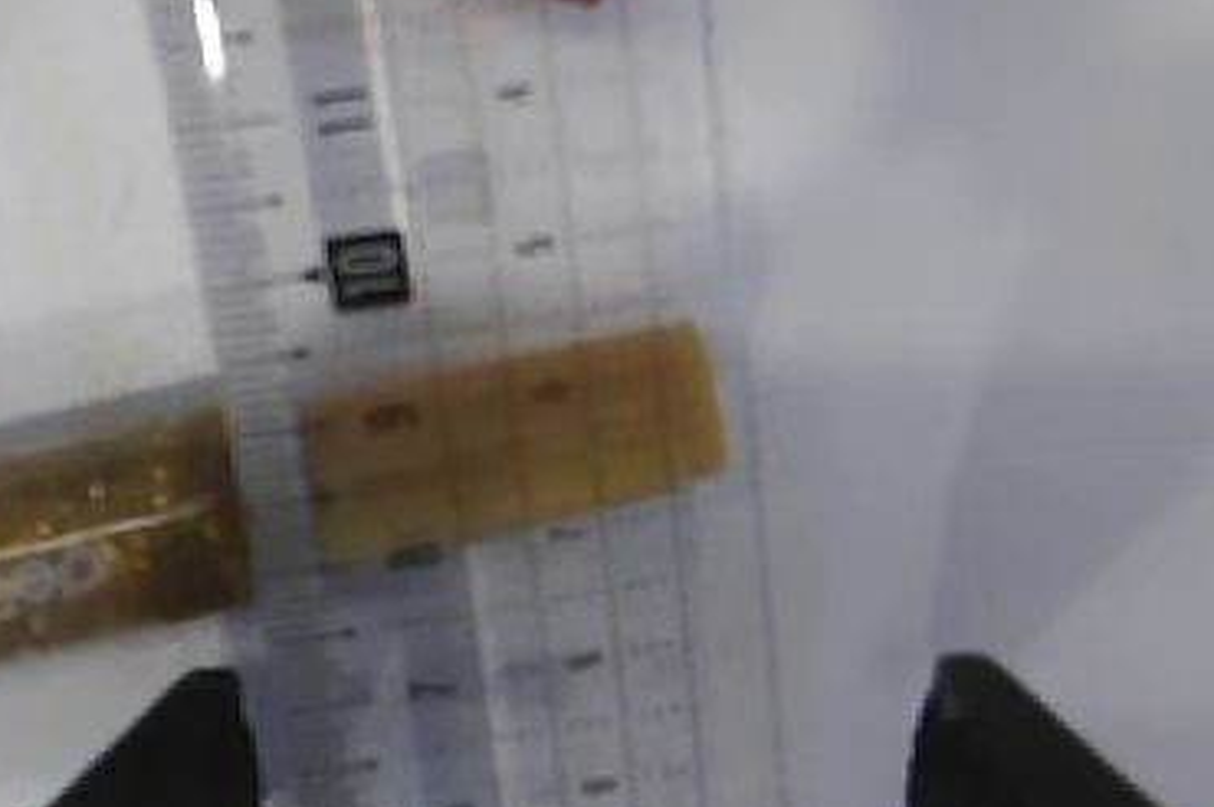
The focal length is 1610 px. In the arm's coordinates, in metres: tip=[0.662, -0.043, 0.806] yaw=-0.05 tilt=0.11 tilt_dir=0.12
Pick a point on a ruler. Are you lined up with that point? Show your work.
Ruler: pixel (444, 168)
Where the gripper would land: (567, 656)
Gap right in the image ≈ -0.008 m
Gap up in the image ≈ 0.039 m
Image right, in the arm's axes = (cos(yaw), sin(yaw)) = (cos(-0.05), sin(-0.05)) = (0.999, -0.050)
Image up, in the arm's axes = (-sin(yaw), cos(yaw)) = (0.050, 0.999)
Move = gap right · image right + gap up · image up = -0.008 · (0.999, -0.050) + 0.039 · (0.050, 0.999) = (-0.006, 0.039) m
New position = tip + move = (0.662, -0.043) + (-0.006, 0.039) = (0.656, -0.004) m
Length of the move = √((-0.006)² + 0.039²) = 0.039 m
Lined up (within 0.02 m)? 0.039 ≥ 0.02, so no
